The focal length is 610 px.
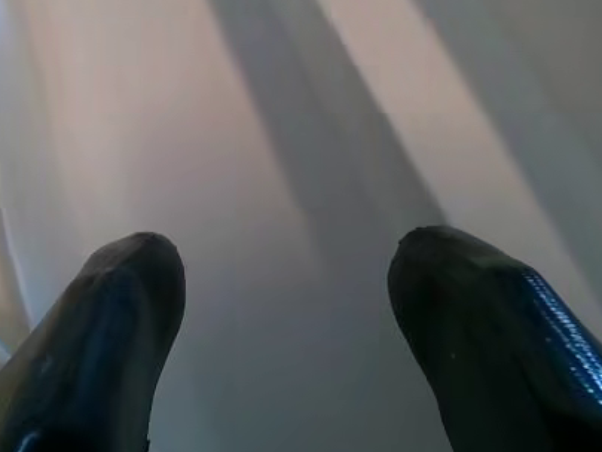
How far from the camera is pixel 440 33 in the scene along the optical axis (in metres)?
0.142

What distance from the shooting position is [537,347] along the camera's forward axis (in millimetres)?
68

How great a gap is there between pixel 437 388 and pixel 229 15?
0.100 metres

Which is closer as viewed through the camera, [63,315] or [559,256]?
[63,315]

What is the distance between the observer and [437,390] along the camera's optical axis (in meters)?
0.093

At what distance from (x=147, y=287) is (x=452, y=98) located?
8.6 cm

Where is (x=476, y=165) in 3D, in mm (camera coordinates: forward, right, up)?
(133, 38, 13)

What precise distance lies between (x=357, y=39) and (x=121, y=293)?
0.312ft

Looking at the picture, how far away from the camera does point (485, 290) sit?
0.250ft

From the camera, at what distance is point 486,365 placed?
7.5cm

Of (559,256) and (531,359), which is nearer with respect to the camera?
(531,359)

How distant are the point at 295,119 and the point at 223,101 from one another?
1.8 centimetres

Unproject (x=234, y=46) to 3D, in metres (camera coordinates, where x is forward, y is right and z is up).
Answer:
(0.142, -0.016, 0.044)

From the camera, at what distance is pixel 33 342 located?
69 mm

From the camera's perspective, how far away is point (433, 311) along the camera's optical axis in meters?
0.090

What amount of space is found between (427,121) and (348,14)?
34 mm

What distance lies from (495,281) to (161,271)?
47mm

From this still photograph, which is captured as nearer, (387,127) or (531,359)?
(531,359)

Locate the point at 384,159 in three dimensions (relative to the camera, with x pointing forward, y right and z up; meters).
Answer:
(0.128, 0.017, 0.014)

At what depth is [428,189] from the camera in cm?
12.5

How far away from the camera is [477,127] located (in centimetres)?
13.5
